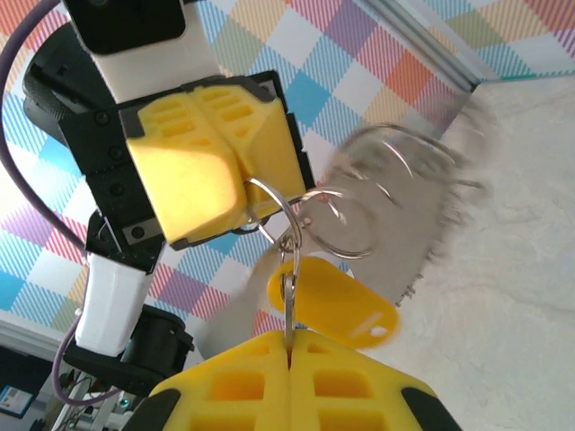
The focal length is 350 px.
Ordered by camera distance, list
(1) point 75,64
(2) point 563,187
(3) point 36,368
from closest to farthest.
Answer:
(1) point 75,64 < (2) point 563,187 < (3) point 36,368

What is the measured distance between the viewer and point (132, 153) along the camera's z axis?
10.4 centimetres

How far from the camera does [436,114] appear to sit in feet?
2.736

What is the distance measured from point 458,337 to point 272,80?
48.1cm

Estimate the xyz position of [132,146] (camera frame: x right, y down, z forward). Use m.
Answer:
(-0.044, -0.021, 0.103)

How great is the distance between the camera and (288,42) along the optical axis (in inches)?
28.44

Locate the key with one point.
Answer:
[288,278]

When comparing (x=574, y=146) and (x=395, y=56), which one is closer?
(x=574, y=146)

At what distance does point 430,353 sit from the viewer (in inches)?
20.87

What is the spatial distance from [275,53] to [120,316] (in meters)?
0.589

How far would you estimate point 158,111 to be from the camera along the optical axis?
0.127 meters

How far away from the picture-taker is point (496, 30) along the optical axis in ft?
2.006

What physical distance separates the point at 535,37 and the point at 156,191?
706mm

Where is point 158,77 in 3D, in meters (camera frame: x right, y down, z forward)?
(-0.056, -0.063, 0.158)

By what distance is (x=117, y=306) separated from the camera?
1.134 ft

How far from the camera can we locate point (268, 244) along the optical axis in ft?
2.755

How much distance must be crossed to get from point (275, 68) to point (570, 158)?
53.5cm

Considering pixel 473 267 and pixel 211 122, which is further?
pixel 473 267
